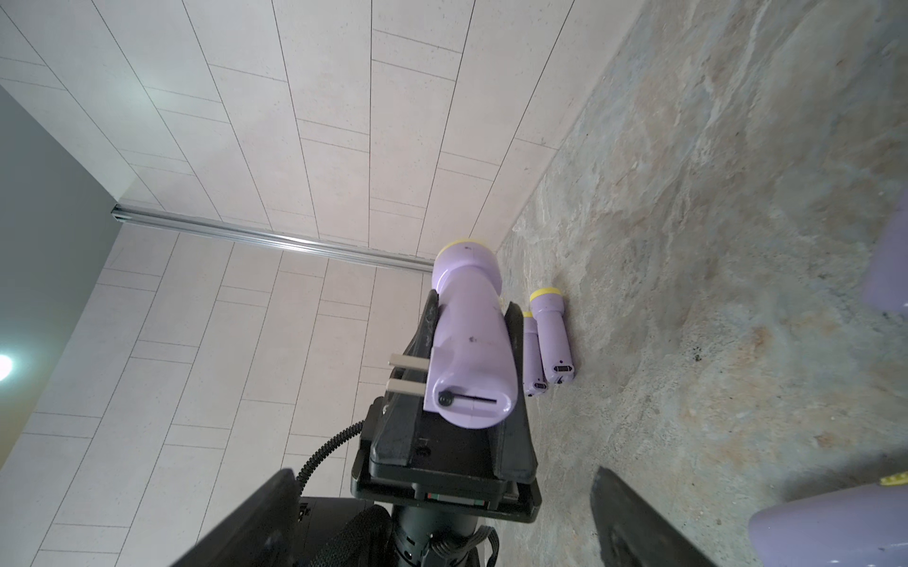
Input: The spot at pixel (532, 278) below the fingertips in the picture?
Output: No
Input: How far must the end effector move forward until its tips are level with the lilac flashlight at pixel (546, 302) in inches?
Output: 13.6 inches
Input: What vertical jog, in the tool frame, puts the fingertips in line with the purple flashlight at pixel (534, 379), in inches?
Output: 9.0 inches down
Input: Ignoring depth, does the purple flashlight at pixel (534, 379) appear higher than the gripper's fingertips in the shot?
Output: Yes
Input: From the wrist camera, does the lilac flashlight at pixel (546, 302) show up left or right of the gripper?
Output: Right
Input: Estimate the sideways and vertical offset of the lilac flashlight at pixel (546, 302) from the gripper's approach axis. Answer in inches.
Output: 5.9 inches right, 4.6 inches down
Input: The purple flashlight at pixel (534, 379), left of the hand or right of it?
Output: Right
